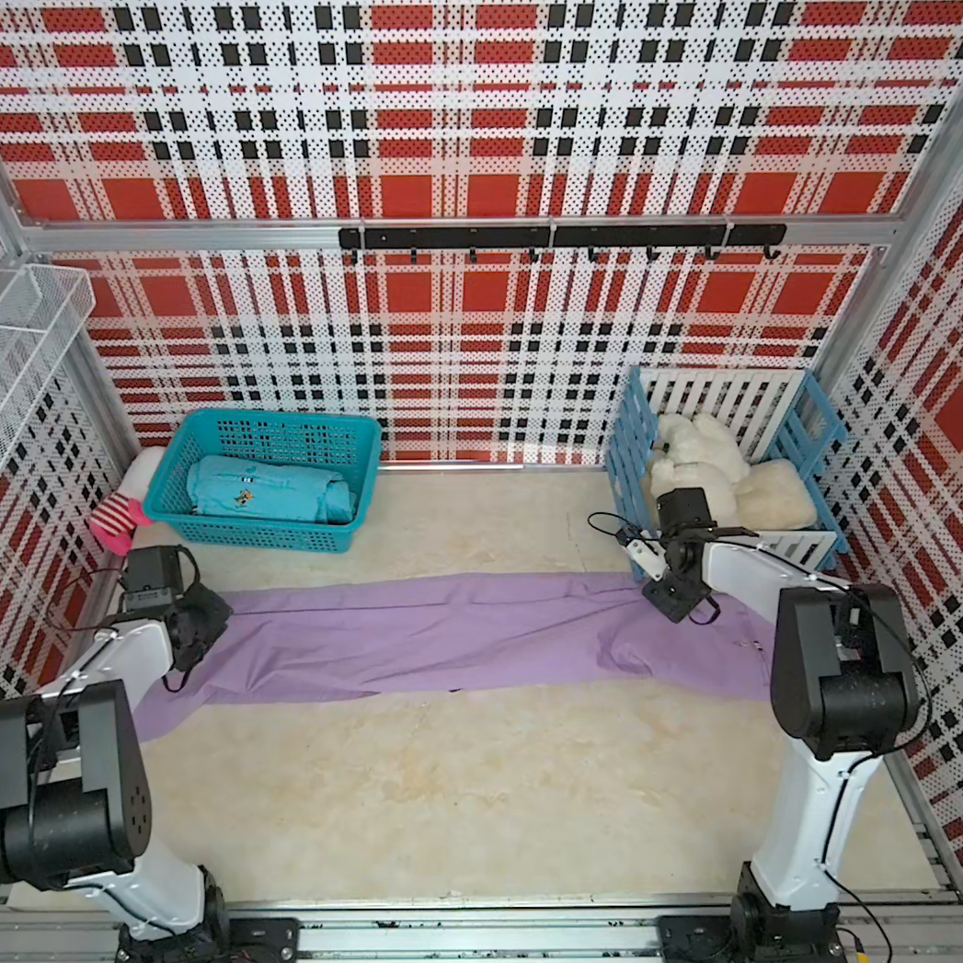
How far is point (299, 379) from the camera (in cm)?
115.3
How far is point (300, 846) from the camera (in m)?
0.829
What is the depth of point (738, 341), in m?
1.079
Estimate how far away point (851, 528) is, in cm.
106.2
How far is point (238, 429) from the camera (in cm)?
121.0
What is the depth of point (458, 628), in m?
1.004
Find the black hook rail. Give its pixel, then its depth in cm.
(715, 236), 90.6 cm
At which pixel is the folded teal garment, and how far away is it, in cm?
(227, 484), 109.8 cm
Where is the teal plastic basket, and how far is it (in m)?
(227, 479), 1.100 m
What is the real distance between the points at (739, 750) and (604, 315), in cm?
66.6
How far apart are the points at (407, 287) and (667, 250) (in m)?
0.377
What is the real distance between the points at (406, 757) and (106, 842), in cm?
48.8
